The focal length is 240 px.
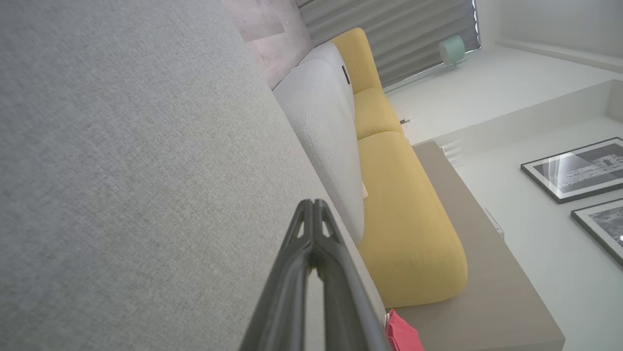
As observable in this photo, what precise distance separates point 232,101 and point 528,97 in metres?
2.438

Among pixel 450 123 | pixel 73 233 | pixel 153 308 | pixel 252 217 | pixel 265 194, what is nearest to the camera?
pixel 73 233

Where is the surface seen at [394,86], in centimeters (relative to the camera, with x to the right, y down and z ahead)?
(121.6, -144.9, 343.0)

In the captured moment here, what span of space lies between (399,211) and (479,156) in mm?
1403

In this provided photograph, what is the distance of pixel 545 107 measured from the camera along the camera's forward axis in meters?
1.690

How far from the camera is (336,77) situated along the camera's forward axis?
4.591 feet

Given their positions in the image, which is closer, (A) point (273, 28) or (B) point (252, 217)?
(B) point (252, 217)

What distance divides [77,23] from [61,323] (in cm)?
16.9

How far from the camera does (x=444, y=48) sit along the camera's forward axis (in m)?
2.791

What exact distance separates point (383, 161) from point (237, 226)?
1293 millimetres

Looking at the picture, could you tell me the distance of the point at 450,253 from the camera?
828mm

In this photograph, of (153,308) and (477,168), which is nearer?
(153,308)

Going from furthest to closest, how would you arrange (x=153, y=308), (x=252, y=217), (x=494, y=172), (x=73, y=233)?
(x=494, y=172) > (x=252, y=217) > (x=153, y=308) > (x=73, y=233)

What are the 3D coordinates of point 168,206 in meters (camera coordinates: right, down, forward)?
(-0.096, 0.014, 0.158)

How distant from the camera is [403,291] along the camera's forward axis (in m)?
0.919

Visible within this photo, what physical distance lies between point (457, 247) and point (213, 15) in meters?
0.960

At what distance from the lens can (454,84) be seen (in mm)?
2589

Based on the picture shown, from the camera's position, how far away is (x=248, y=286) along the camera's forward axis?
203 millimetres

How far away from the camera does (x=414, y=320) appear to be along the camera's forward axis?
95.2 centimetres

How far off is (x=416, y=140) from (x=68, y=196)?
2197mm

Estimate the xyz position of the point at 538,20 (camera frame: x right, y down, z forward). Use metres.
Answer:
(2.399, -1.750, 2.342)

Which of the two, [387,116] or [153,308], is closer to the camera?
[153,308]

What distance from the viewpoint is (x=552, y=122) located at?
5.711 ft
